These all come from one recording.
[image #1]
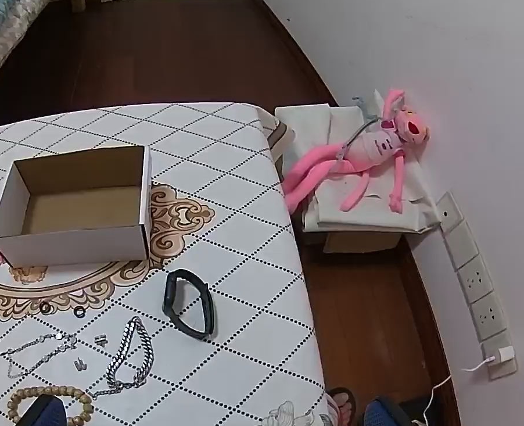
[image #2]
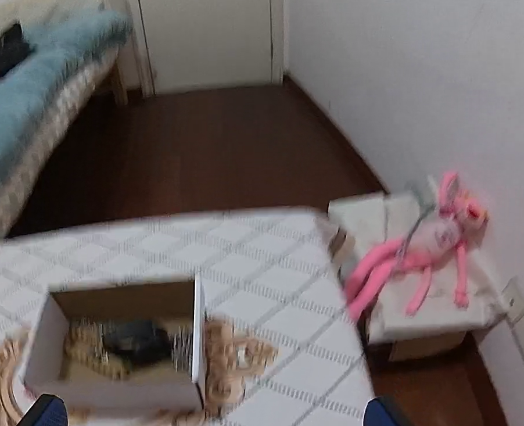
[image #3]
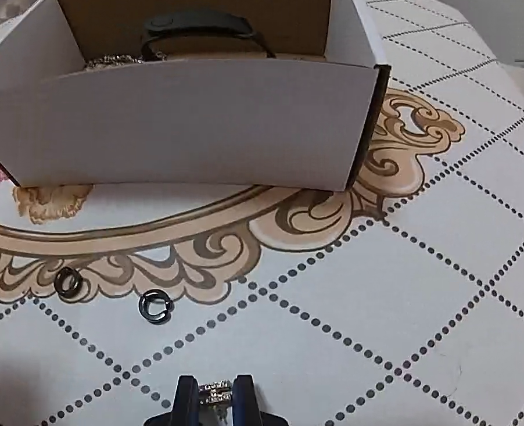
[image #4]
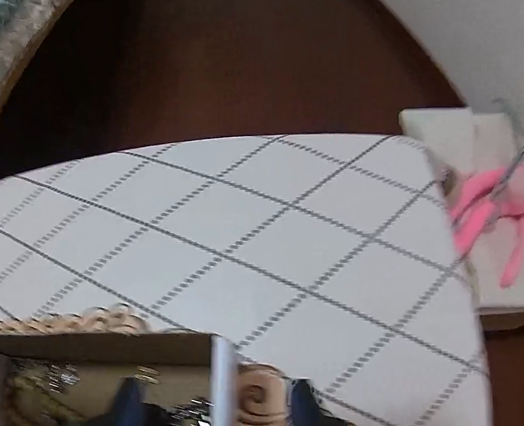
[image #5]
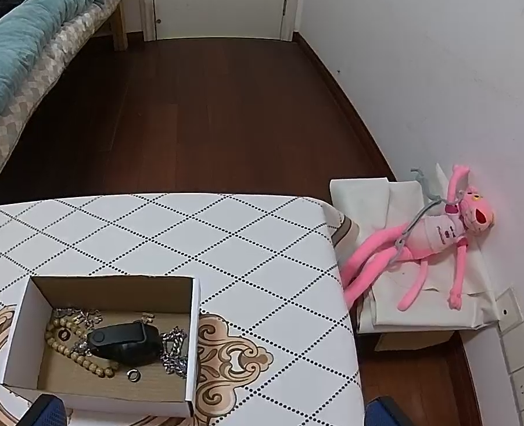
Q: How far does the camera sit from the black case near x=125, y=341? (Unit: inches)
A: 11.5
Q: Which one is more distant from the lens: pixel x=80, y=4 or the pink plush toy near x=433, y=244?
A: pixel x=80, y=4
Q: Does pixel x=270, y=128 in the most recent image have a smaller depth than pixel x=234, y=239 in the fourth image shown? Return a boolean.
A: False
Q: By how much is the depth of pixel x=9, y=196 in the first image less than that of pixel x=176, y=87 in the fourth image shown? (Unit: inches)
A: 28.0
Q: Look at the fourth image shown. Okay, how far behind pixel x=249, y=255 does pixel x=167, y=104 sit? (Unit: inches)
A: 30.7
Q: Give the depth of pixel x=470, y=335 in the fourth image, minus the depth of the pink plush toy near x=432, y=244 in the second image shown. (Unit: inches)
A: -22.8
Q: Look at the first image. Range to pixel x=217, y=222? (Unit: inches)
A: 17.5
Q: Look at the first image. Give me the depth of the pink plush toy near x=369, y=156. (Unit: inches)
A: 35.3
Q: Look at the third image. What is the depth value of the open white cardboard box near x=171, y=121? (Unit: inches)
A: 5.2
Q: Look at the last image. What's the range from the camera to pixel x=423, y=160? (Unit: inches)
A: 39.4
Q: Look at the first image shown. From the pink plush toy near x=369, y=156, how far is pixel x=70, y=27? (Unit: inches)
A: 70.4
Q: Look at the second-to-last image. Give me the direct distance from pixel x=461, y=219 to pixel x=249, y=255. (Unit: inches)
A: 17.7
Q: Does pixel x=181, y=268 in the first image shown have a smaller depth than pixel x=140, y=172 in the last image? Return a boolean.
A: True
